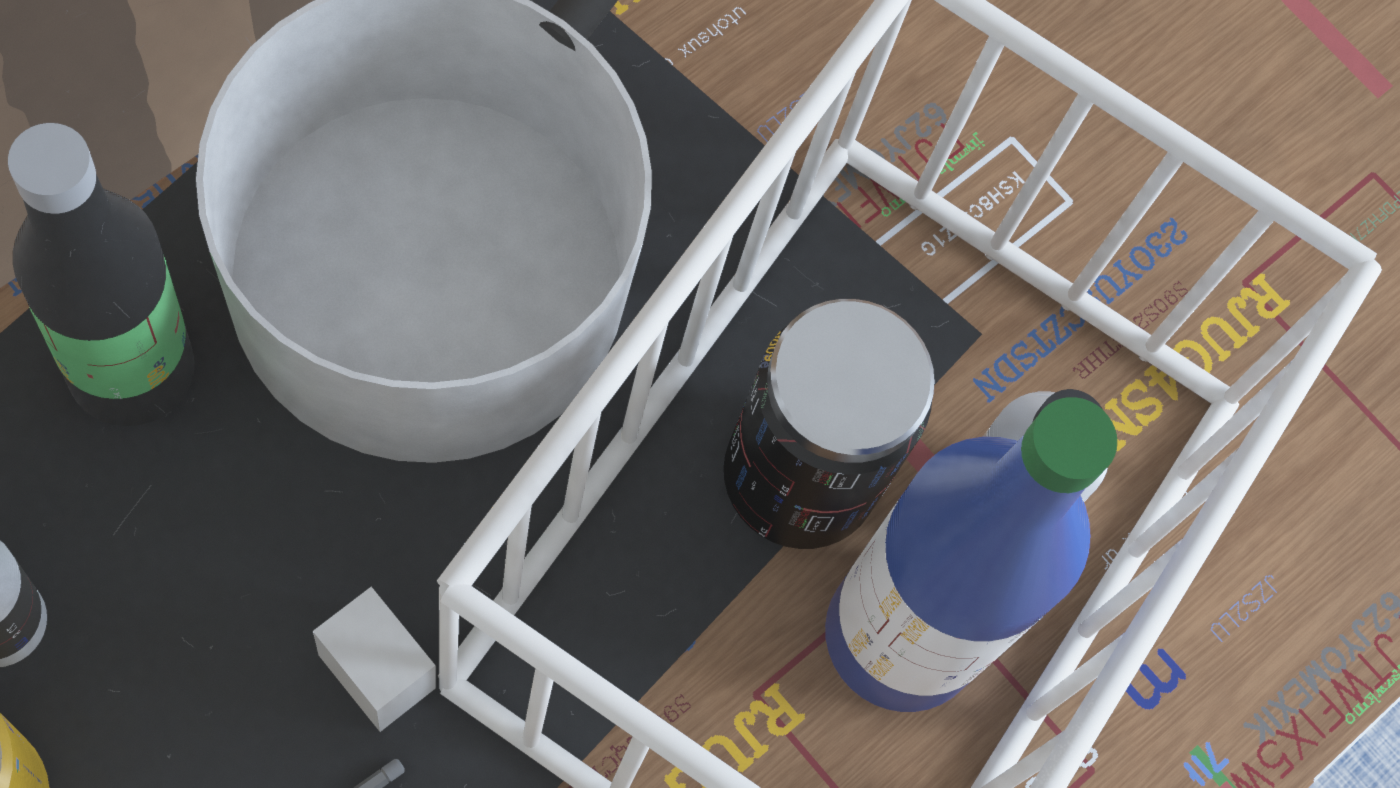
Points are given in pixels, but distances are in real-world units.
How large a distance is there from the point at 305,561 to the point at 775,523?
0.722ft

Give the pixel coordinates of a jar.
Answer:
(828, 422)

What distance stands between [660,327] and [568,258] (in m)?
0.213

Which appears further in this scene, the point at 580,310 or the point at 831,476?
the point at 580,310

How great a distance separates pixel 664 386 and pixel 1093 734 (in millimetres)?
304

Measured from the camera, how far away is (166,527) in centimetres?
102.1

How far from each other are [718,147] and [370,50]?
185 mm

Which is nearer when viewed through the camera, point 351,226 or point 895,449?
point 895,449

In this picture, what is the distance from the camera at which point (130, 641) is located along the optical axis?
3.287 ft

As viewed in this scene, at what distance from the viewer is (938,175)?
1082 mm

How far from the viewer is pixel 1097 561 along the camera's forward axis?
1.067 m

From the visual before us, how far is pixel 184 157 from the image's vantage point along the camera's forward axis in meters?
1.662

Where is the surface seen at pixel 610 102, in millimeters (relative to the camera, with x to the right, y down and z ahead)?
(-41, -135, 1012)

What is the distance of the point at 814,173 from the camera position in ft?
3.424

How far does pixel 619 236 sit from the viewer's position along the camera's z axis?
107.5 cm

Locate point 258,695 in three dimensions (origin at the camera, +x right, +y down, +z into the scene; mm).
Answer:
(-202, 138, 1000)

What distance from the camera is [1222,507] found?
878 millimetres

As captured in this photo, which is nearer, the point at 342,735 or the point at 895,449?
the point at 895,449

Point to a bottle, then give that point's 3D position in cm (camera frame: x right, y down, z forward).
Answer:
(969, 559), at (10.3, 6.3, 83.7)
